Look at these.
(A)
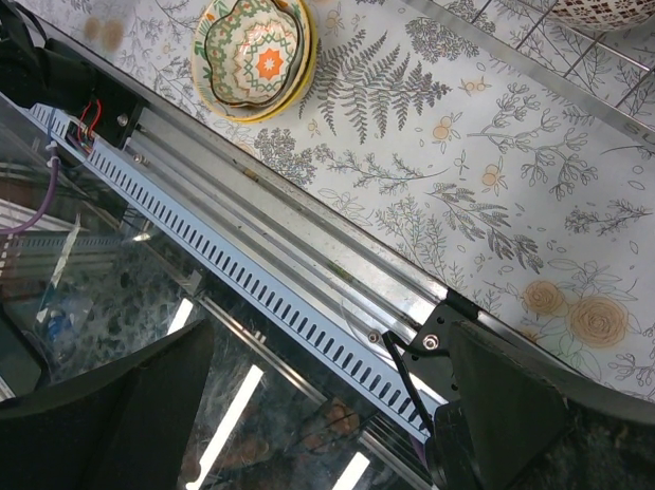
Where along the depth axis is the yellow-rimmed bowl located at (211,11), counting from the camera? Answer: 373 millimeters.
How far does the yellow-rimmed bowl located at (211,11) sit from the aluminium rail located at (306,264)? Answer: 249 millimeters.
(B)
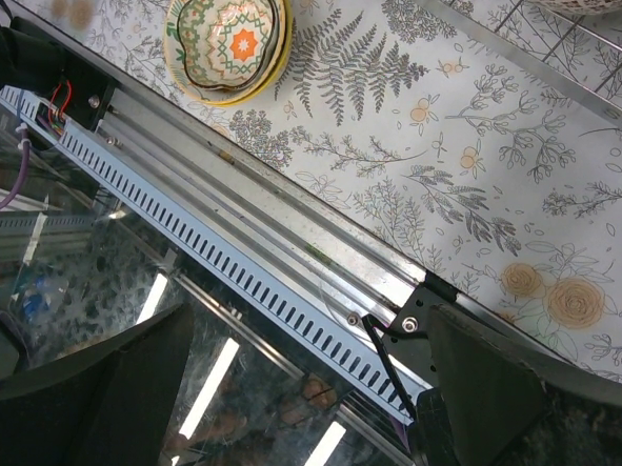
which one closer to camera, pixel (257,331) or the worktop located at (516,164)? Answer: The worktop located at (516,164).
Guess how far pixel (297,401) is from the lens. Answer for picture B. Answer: 413 millimeters.
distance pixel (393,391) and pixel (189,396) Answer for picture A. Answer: 326 millimeters.
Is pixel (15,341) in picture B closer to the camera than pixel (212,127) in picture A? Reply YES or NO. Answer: NO.
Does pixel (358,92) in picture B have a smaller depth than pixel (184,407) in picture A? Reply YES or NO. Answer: NO.
